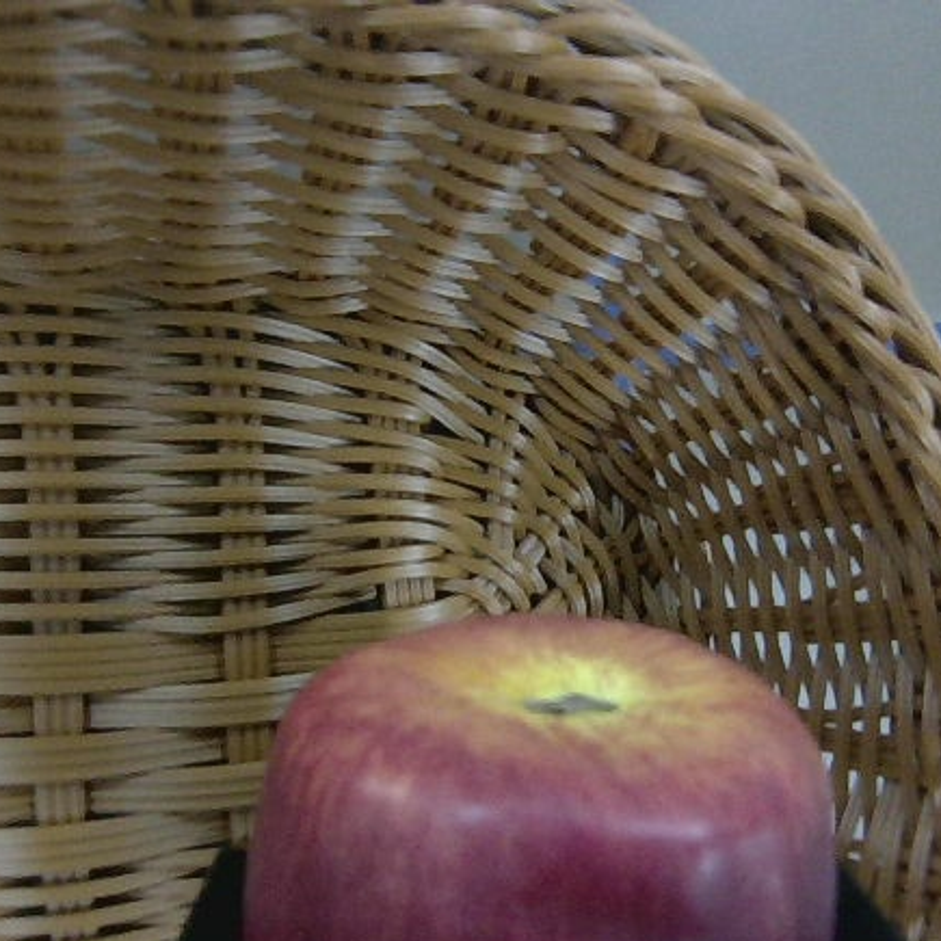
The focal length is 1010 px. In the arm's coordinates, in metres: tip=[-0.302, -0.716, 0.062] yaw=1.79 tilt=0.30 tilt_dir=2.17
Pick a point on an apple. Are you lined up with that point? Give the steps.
Apple: at (539, 827)
Where the gripper would land: (515, 881)
Error right in the picture ~ -0.006 m (measured in the arm's xy plane; from this camera angle, the point appears right of the landing spot)
Error up in the picture ~ 0.017 m
Picture right, in the arm's axes = (cos(yaw), sin(yaw)) = (cos(1.79), sin(1.79)) = (-0.217, 0.976)
Picture up, in the arm's axes = (-sin(yaw), cos(yaw)) = (-0.976, -0.217)
Move = error right * picture right + error up * picture up = -0.006 * (-0.217, 0.976) + 0.017 * (-0.976, -0.217) = (-0.015, -0.010) m
New position = tip + move = (-0.302, -0.716) + (-0.015, -0.010) = (-0.317, -0.726) m
Distance to move = sqrt((-0.015)**2 + (-0.010)**2) = 0.018 m
Lined up (within 0.02 m)? 0.018 < 0.02, so yes
